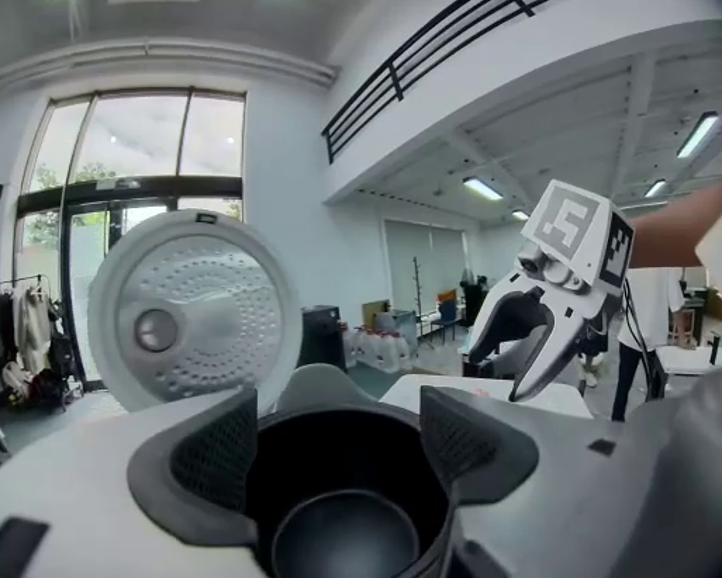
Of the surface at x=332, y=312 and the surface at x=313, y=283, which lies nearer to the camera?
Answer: The surface at x=332, y=312.
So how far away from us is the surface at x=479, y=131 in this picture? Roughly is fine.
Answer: Somewhere near 2.2 meters.
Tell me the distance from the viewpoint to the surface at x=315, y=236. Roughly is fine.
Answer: Approximately 3.7 meters.
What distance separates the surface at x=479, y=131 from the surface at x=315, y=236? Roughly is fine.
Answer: About 3.0 meters.
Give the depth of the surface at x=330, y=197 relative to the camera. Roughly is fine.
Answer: The depth is 3.5 meters.
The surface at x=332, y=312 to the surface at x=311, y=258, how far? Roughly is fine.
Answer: approx 1.3 meters
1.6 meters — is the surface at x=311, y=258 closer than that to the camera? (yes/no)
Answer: no
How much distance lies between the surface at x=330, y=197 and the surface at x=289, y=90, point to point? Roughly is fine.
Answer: It comes to 2.7 meters.
